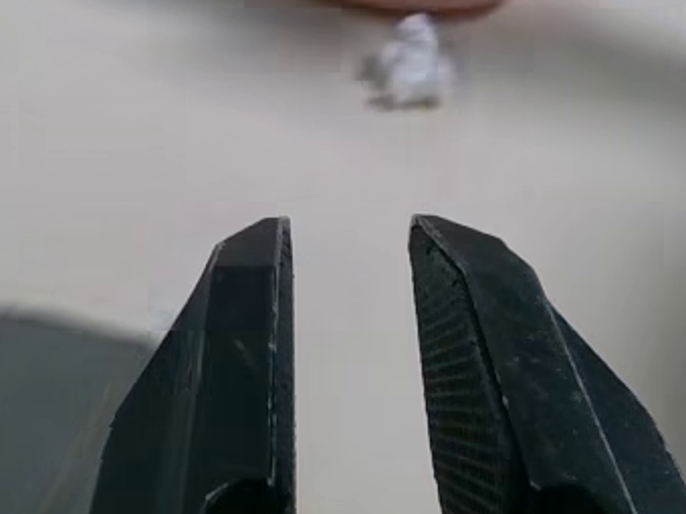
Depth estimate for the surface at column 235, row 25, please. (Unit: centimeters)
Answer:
approximately 36 cm
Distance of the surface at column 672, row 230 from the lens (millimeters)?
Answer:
approximately 306 mm
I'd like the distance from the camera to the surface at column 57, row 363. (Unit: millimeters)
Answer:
approximately 177 mm
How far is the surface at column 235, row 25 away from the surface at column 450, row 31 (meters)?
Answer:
approximately 0.11 m
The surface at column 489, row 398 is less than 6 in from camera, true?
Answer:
yes
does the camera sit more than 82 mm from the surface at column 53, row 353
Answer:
yes
